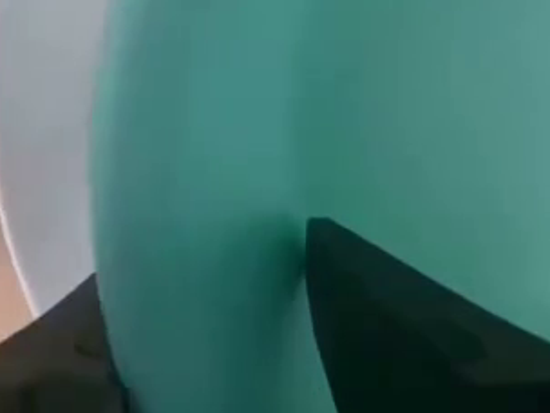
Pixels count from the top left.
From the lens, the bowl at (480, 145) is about 4.7 in away.
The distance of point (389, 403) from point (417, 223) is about 1.9 in.
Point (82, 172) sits 4.2 in from the camera.
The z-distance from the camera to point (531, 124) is 4.8 in.
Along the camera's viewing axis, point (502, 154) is 4.8 in out.
